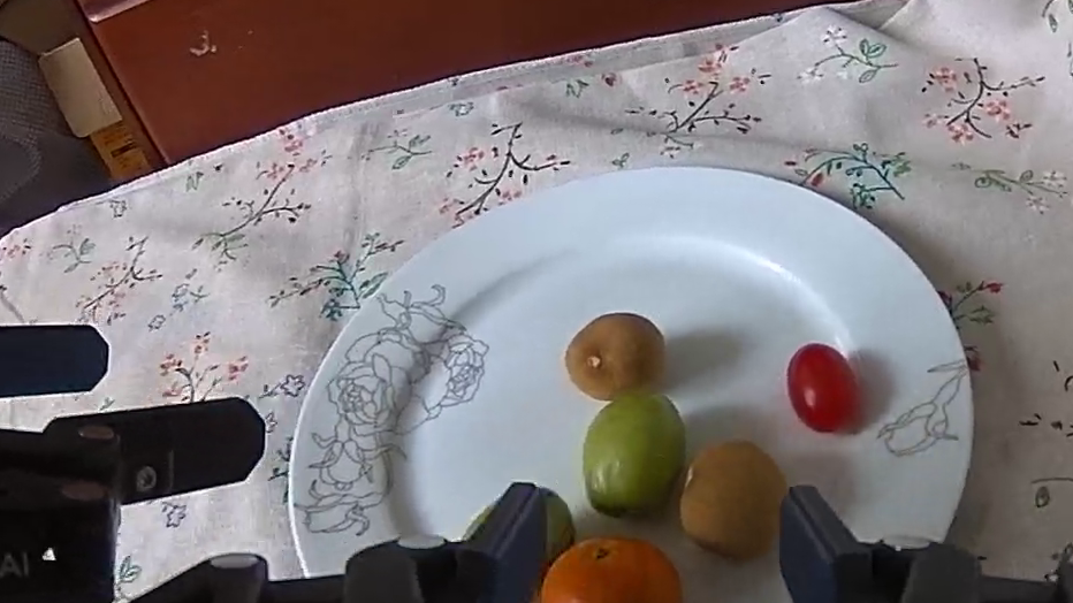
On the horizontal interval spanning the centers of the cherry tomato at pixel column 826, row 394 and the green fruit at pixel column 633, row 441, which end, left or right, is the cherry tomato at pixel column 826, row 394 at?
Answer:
right
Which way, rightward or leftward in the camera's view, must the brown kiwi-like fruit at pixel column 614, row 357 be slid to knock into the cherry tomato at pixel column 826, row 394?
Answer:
rightward
